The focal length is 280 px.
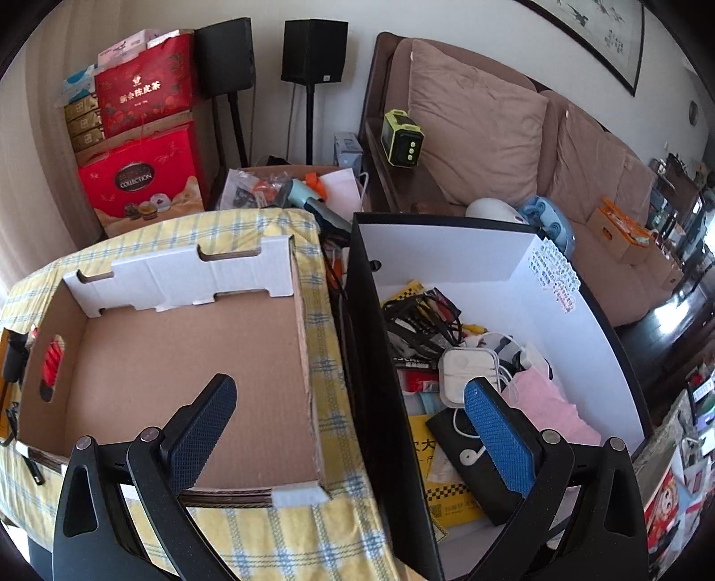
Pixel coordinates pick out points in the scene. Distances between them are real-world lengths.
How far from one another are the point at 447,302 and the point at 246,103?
845 millimetres

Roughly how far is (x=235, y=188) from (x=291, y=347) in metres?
0.547

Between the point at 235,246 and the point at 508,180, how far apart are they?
81.2cm

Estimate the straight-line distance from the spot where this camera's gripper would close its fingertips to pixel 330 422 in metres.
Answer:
0.074

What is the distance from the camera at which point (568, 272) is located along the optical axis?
0.918 ft

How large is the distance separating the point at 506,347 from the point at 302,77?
0.826 meters

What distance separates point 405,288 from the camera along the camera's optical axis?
1.188ft

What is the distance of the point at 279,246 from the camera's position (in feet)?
0.657

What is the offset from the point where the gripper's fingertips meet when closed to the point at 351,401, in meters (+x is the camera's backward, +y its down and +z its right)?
(-0.074, 0.044, 0.000)

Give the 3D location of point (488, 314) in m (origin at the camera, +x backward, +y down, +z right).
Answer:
(-0.357, 0.025, 0.196)

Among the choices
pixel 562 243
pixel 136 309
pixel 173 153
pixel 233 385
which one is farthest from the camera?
pixel 562 243

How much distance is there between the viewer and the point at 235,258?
7.84 inches

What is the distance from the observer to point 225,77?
48.4 cm

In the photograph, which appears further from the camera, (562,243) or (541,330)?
(562,243)

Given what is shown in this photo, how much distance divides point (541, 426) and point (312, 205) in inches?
22.39

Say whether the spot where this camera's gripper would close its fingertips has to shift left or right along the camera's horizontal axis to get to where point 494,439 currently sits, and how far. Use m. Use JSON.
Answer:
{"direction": "right", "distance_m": 0.048}

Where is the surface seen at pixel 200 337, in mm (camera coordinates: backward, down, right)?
(-206, 34, -126)

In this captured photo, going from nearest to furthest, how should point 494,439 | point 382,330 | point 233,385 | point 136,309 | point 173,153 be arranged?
point 494,439 → point 233,385 → point 382,330 → point 136,309 → point 173,153

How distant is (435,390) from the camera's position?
266 millimetres

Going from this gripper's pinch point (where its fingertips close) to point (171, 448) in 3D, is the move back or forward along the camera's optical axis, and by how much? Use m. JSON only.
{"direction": "back", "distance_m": 0.072}

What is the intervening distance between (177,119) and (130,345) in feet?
1.901

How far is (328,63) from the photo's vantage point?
0.589 meters

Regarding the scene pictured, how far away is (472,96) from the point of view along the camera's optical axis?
0.603 metres

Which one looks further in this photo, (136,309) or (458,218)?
(458,218)

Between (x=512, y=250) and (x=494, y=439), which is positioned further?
(x=512, y=250)

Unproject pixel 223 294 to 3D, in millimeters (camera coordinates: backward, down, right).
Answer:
(-230, -3, -114)

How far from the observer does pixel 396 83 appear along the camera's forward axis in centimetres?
67.1
